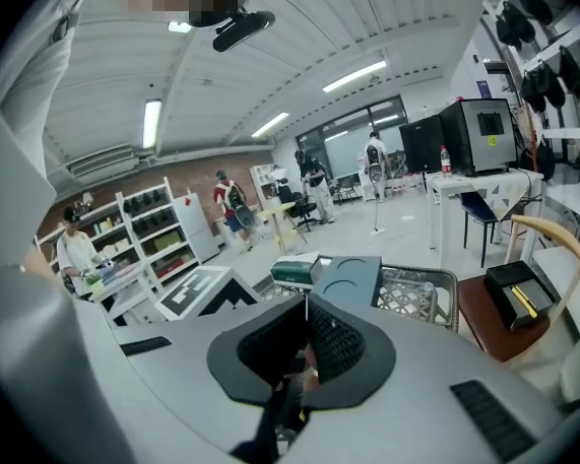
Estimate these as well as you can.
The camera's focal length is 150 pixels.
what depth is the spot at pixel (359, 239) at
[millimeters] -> approx. 2003 mm
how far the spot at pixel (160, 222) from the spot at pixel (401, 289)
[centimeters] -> approx. 373.2 cm
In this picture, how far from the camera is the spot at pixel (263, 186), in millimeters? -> approx. 4850 mm
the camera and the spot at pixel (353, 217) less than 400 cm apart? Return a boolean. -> true
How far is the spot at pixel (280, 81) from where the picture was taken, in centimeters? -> approx. 206.3 cm
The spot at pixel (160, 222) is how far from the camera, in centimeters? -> approx. 265.5 cm
